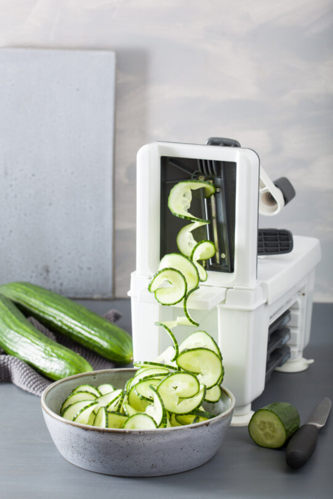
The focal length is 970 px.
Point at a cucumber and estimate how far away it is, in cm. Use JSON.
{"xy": [274, 424], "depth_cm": 101.6}
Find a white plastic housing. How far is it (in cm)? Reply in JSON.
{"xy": [225, 292], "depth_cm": 105.5}
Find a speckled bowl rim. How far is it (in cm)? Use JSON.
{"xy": [124, 430], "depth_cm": 92.0}
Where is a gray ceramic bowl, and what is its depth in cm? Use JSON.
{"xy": [132, 441], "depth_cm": 92.4}
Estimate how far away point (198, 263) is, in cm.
104.7
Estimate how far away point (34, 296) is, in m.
1.41
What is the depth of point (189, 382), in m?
0.98
